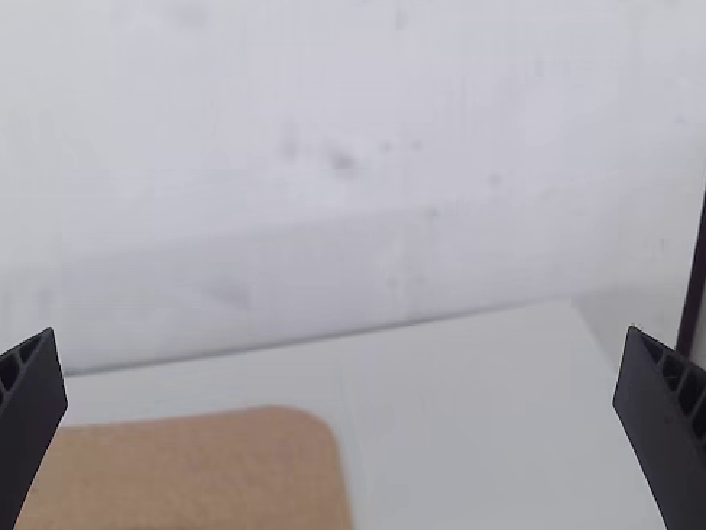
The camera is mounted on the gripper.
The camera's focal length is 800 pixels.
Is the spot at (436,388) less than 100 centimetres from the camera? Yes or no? yes
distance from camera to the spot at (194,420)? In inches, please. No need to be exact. 18 inches
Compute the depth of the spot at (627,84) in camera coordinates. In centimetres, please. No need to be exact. 75 centimetres
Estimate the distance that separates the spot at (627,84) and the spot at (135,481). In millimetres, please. 604 millimetres
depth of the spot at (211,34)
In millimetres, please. 667 millimetres
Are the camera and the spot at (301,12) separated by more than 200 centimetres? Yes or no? no
